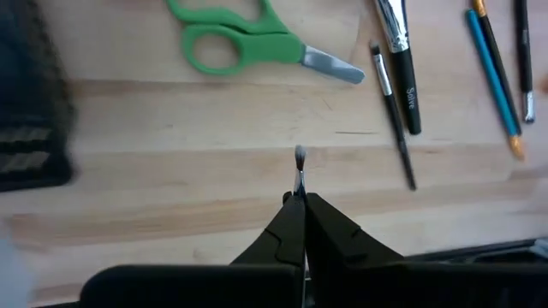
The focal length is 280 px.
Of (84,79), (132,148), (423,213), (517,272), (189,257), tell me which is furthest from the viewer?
(423,213)

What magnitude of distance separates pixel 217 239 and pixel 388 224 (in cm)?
16.4

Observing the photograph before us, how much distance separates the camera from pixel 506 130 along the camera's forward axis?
0.803ft

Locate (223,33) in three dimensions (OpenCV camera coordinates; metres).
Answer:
(-0.029, -0.067, 0.151)

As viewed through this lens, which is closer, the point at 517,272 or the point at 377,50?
the point at 517,272

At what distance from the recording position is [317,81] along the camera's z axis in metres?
0.18

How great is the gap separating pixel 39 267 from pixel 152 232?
0.282 feet

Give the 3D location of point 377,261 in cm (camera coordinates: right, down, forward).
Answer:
(2.1, 2.2, 5.8)

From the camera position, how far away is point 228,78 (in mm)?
168

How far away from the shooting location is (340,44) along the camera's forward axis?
0.17 m

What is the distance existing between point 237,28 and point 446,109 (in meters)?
0.17

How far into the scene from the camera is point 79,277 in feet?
0.71

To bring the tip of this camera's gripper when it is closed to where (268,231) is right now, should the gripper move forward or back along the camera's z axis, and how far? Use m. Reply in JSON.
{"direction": "back", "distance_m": 0.037}

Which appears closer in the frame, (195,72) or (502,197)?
(195,72)

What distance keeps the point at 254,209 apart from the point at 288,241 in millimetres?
158

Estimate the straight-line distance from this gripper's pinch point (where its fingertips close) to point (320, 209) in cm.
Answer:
2.1

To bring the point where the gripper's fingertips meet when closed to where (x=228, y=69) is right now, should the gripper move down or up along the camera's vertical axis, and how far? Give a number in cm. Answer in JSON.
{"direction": "up", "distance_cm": 7.0}

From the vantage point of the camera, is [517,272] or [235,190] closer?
[517,272]

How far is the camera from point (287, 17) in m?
0.16

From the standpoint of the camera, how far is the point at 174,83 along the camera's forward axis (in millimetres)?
162

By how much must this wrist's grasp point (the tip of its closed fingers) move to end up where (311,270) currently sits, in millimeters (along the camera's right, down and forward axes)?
(1, 17, -21)

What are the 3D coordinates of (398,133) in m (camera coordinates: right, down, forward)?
(0.096, -0.018, 0.216)

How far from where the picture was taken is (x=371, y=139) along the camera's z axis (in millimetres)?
216

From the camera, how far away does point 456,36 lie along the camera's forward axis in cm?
19.0

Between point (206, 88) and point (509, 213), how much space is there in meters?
0.35

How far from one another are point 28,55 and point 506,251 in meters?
0.49

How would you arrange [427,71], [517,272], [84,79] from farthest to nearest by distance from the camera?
1. [427,71]
2. [84,79]
3. [517,272]
